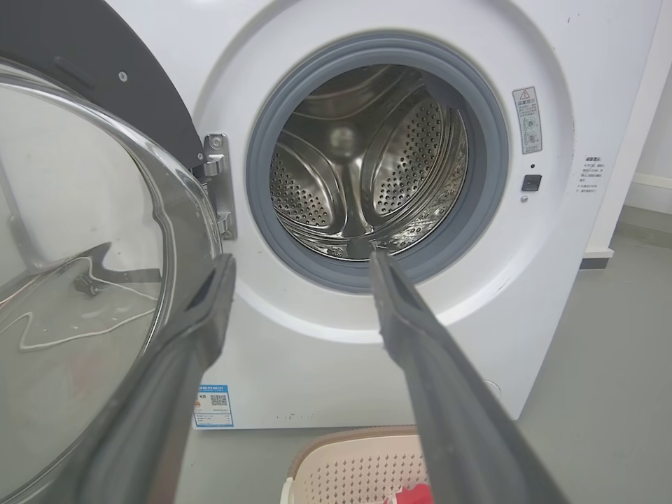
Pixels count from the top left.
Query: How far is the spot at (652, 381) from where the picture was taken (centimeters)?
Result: 81.1 centimeters
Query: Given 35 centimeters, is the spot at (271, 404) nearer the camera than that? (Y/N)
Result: N
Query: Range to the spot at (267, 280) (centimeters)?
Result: 50.7 centimeters
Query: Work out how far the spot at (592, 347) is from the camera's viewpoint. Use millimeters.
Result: 910 millimeters
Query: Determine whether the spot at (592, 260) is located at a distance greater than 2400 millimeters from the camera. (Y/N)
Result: N
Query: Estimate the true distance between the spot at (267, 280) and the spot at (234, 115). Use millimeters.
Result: 234 millimeters
